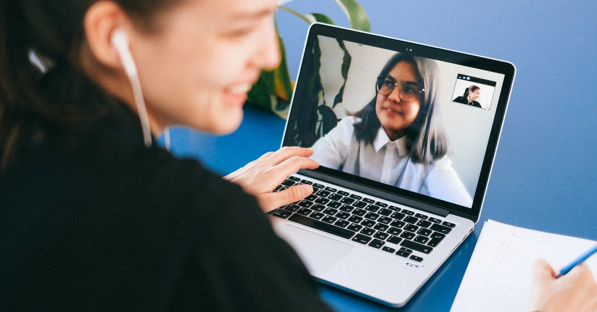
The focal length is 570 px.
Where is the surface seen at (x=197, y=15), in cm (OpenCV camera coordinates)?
(-7, -10, 40)

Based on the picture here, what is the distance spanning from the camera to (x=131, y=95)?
0.45 m

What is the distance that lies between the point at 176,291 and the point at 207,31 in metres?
0.18

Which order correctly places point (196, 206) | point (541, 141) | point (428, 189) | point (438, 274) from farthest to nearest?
point (541, 141) > point (428, 189) > point (438, 274) > point (196, 206)

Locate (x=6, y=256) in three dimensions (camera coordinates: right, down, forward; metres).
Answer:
(-0.20, 0.07, 0.39)

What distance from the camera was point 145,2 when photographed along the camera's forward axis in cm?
40

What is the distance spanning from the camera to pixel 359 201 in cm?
91

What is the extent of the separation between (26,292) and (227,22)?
23 centimetres

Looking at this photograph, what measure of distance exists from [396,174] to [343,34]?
0.27m

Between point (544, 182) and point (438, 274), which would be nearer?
point (438, 274)

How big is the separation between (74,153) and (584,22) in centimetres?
120

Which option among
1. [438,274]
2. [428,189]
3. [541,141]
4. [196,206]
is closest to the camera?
[196,206]

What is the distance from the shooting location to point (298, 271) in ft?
1.40

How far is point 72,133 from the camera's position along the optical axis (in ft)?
1.33

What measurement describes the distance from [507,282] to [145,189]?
513 mm

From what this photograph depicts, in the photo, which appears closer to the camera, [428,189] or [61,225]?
[61,225]

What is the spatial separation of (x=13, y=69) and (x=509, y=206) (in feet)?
2.60

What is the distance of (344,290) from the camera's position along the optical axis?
71 centimetres

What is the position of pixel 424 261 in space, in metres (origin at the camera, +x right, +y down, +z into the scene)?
(0.17, 0.14, 0.76)

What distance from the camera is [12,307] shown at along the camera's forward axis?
39 cm

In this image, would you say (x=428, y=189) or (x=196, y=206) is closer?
(x=196, y=206)

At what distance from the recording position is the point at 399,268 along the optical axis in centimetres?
74

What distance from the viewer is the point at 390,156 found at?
3.09ft
